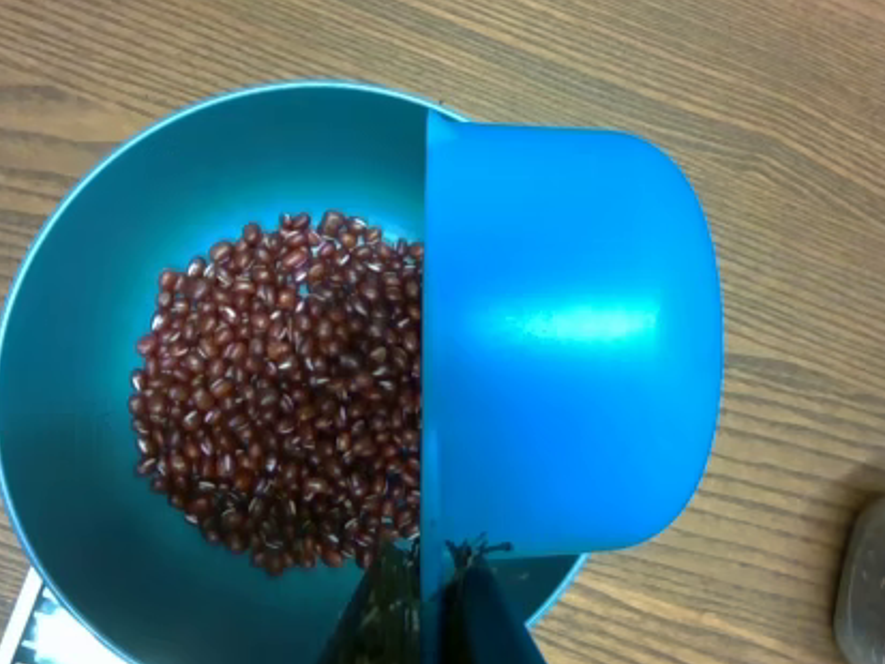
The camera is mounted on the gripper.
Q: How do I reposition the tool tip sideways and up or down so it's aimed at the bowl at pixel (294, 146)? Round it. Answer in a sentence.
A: To center the bowl at pixel (294, 146) on the tool axis, the gripper moves 5 centimetres to the left and 3 centimetres up.
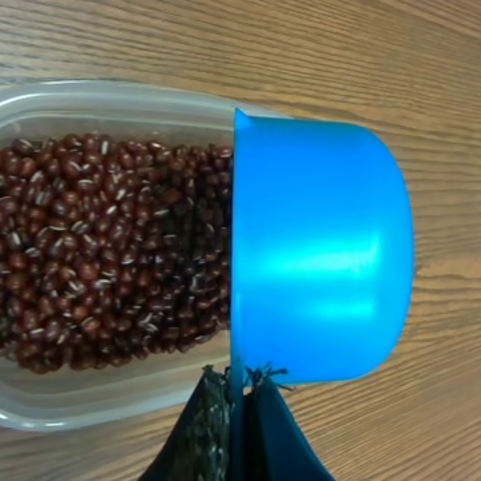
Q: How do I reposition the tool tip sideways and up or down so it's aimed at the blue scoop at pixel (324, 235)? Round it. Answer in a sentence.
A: To center the blue scoop at pixel (324, 235) on the tool axis, the gripper moves 2 centimetres to the right and 3 centimetres up.
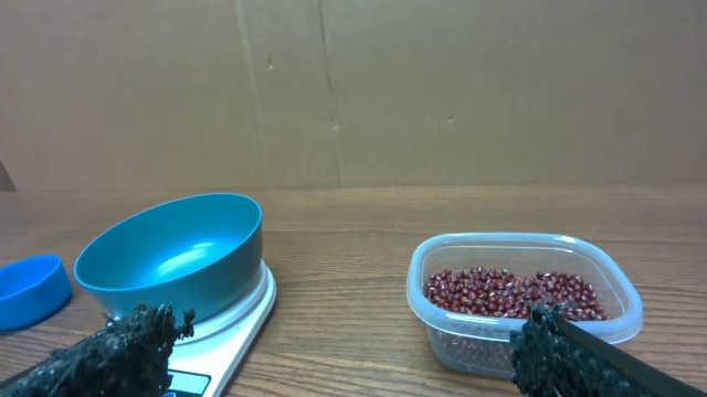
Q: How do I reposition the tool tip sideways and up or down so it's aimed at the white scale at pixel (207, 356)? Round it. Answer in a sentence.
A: To center the white scale at pixel (207, 356) on the tool axis, the gripper moves 12 centimetres to the left and 18 centimetres down.
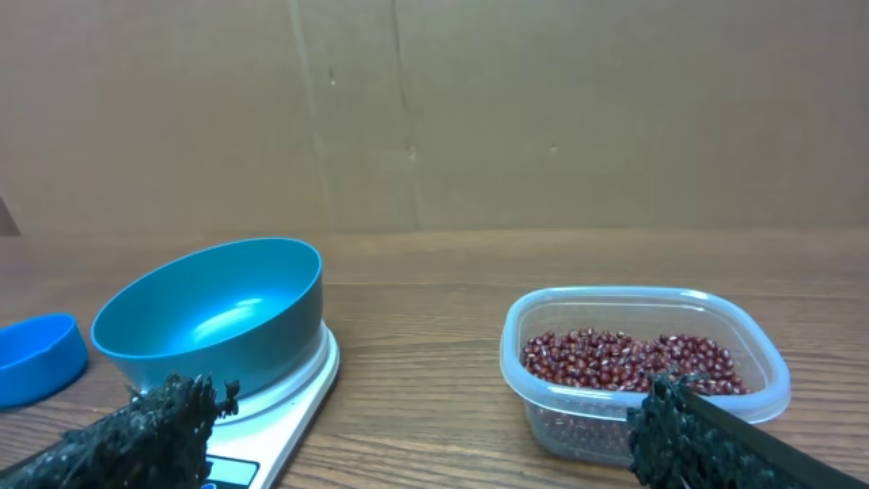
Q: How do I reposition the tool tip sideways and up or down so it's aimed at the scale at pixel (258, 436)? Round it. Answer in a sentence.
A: To center the scale at pixel (258, 436) on the tool axis, the gripper moves 12 centimetres to the left and 18 centimetres down.
